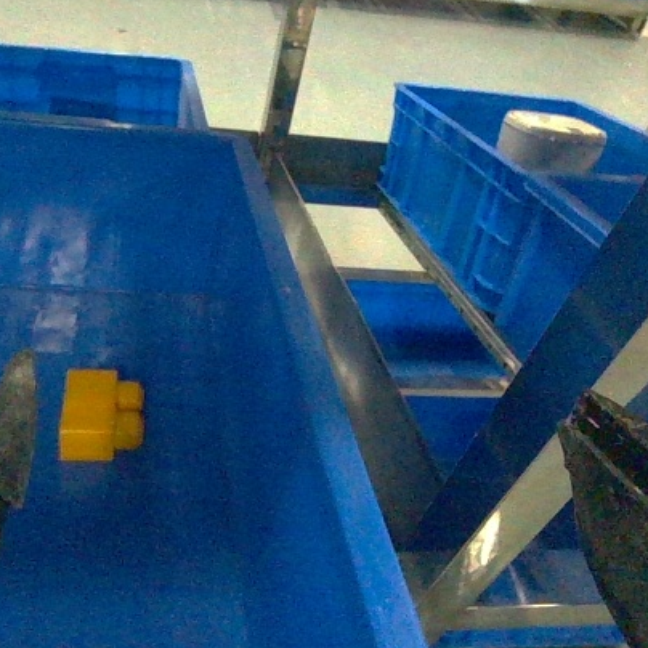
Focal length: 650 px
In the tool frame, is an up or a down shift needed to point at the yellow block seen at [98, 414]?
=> In the gripper's own frame, the vertical direction toward the yellow block seen at [98, 414] is down.
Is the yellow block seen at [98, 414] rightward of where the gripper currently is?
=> no
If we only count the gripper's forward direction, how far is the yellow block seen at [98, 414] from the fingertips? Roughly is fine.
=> Moving straight along its axis, the tool tip reaches the level of the yellow block seen at [98, 414] after 26 cm.
